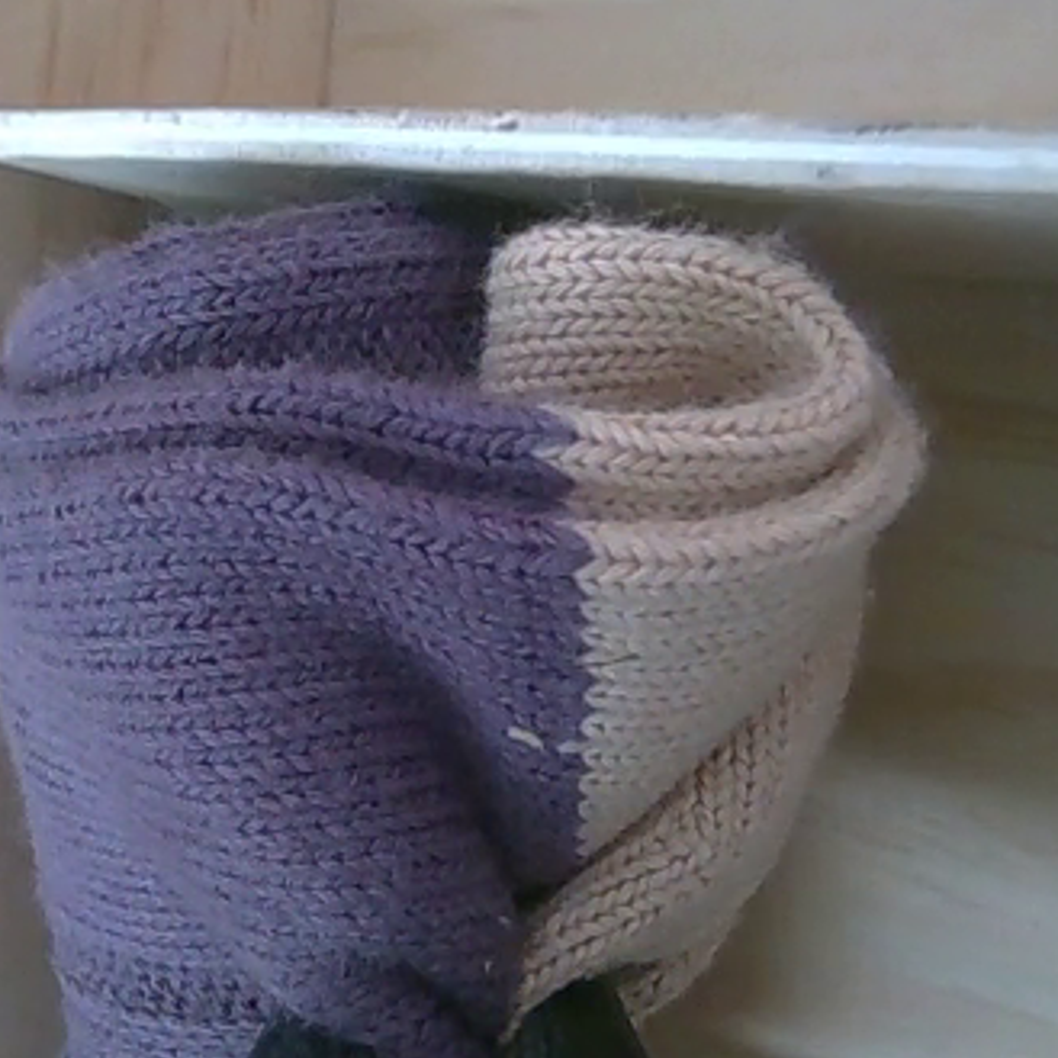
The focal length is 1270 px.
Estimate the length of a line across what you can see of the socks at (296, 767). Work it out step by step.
Actual span ~ 5.5 cm
Opposite edges: (6, 740), (794, 814)
Span in pixels = sqrt((794 - 6)**2 + (814 - 740)**2) = 791 px
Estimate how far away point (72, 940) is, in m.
0.093
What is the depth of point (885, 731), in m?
0.114
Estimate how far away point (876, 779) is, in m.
0.115
